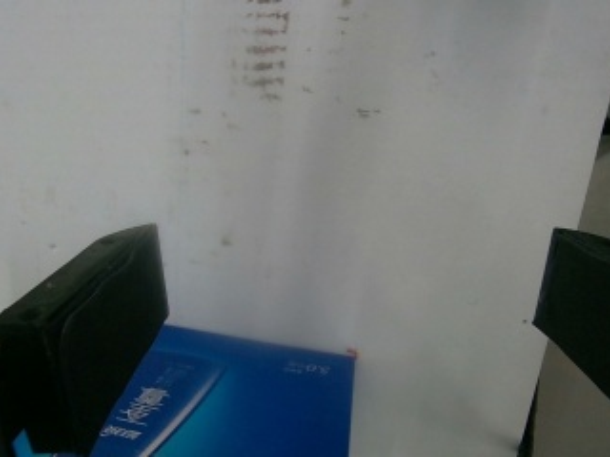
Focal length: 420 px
nearer item, pixel <586, 136> vs pixel <122, 139> ... pixel <586, 136>
pixel <262, 132> depth (from camera) ... 31.0 cm
viewer distance to pixel <504, 252> ... 30.3 cm
d(pixel <122, 139>, pixel <361, 99>) ... 18.8 cm
pixel <361, 99> camera distance ... 29.5 cm
pixel <424, 261> depth value ... 31.3 cm
